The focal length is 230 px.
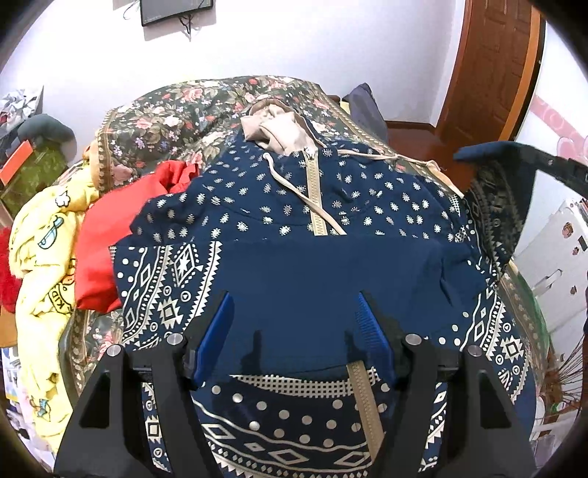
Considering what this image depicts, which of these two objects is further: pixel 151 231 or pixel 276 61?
pixel 276 61

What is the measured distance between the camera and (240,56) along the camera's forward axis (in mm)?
955

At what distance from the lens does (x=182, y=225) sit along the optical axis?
241 millimetres

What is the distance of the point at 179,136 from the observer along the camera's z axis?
0.436 m

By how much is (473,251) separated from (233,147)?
15.60 inches

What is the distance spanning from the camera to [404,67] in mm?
1211

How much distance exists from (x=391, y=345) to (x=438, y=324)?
15.9 centimetres

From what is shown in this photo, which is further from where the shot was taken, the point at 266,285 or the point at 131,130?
the point at 131,130

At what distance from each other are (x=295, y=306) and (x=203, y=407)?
12.3cm

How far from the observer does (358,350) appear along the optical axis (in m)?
0.169

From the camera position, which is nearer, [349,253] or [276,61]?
[349,253]

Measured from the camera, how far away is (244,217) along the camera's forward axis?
9.57 inches

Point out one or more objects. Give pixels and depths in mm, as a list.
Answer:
- flowered bed cover (176,110): 441 mm
- patterned hoodie (276,206): 252 mm

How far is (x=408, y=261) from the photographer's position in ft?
0.739

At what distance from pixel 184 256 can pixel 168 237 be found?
0.041 metres

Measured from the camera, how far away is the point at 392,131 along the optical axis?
5.316 feet

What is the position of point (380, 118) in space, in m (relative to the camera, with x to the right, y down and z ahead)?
(0.584, -0.808, 1.307)

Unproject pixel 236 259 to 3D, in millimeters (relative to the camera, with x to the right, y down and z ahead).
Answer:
(-59, 22, 224)
